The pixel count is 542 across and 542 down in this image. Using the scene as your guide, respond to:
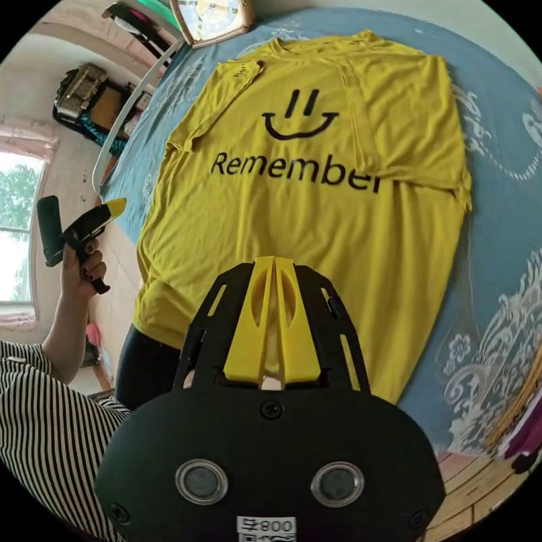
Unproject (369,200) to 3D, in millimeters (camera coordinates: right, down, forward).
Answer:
(129, -91, 215)

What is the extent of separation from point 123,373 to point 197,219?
421 millimetres

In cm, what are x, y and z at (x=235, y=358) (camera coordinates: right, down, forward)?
(-1.3, 3.2, 6.4)

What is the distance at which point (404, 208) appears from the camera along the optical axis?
0.191 m

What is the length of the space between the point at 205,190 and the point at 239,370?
1.160 feet

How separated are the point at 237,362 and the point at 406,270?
0.717ft

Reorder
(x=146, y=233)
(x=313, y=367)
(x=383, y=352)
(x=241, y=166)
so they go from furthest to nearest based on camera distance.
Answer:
(x=146, y=233) > (x=241, y=166) > (x=383, y=352) > (x=313, y=367)

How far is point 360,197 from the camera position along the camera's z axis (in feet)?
0.723

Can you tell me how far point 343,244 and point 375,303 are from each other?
0.085 meters

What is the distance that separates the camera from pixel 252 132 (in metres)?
0.292

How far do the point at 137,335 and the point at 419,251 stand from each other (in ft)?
1.786

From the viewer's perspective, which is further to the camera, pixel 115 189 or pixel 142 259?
pixel 115 189

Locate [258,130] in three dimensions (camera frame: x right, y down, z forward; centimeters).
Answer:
(-2.4, -25.6, 28.7)

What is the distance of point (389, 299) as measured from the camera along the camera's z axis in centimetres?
20.1

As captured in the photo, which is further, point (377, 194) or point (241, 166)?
point (241, 166)

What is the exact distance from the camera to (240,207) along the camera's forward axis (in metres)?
0.298

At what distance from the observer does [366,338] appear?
0.209m

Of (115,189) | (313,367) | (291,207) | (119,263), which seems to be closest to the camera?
(313,367)

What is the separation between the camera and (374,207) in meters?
0.212

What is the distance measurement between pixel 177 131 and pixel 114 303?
7.228 ft

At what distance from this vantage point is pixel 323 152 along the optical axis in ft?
0.791

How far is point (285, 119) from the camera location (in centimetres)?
26.4

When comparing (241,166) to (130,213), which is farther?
(130,213)
